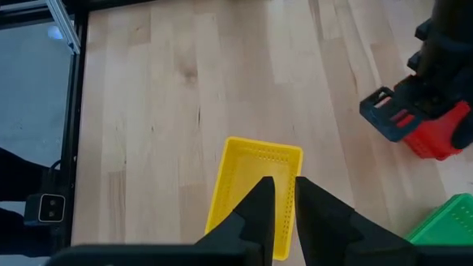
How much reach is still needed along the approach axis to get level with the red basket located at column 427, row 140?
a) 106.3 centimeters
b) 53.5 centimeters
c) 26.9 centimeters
c
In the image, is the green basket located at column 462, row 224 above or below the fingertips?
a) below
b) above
a
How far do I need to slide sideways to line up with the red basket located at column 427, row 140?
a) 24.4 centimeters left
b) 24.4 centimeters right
b
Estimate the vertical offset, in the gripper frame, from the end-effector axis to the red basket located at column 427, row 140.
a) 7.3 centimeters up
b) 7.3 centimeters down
b
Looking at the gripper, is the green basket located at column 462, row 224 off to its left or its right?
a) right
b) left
a
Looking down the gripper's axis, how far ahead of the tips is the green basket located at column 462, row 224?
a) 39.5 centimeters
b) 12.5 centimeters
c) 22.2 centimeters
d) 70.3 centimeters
c
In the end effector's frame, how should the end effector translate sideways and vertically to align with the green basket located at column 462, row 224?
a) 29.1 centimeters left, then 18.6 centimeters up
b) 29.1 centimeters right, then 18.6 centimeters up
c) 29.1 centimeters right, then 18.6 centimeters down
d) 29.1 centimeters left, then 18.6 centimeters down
c
